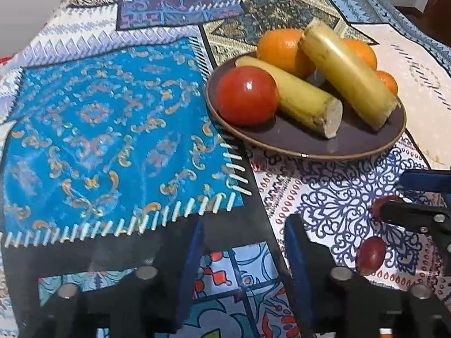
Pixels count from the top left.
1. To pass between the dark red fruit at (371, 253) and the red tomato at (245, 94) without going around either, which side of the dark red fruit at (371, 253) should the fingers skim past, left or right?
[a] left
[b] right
a
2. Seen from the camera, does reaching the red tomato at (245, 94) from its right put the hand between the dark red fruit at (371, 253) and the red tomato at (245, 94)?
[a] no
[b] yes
b
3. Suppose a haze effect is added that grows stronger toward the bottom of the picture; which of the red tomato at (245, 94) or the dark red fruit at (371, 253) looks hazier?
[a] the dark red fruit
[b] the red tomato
a
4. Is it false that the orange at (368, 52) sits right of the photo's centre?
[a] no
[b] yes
a
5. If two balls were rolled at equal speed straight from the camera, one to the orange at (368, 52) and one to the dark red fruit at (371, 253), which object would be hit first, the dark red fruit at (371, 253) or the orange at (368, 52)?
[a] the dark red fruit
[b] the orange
a
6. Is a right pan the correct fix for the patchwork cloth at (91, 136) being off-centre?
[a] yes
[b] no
b
